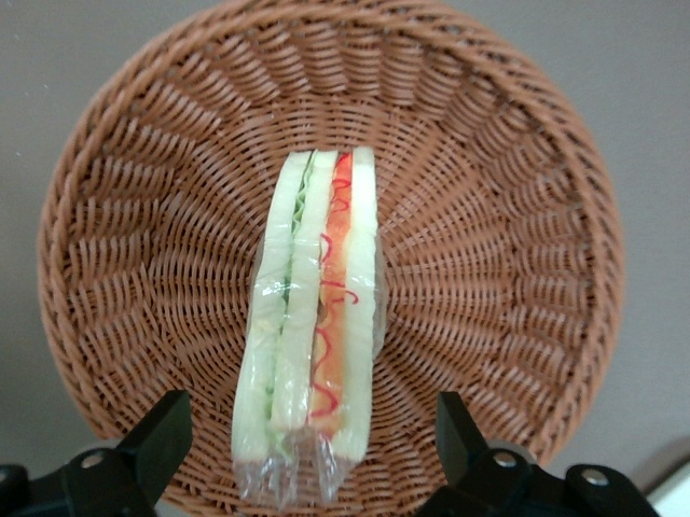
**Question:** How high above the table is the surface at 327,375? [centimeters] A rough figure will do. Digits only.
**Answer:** 12

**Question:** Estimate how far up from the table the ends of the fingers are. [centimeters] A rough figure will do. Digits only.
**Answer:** 11

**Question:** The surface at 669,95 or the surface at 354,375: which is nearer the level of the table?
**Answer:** surface at 669,95

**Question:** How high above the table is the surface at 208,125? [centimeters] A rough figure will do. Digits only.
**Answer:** 2

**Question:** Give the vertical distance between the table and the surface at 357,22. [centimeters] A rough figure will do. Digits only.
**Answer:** 5

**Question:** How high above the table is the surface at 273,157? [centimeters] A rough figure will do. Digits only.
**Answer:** 2

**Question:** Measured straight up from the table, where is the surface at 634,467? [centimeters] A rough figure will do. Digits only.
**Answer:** 0

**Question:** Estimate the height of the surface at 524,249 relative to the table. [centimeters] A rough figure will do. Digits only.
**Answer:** 2

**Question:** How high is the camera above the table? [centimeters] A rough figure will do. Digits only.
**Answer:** 26

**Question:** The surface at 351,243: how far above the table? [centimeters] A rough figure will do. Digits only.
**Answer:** 8

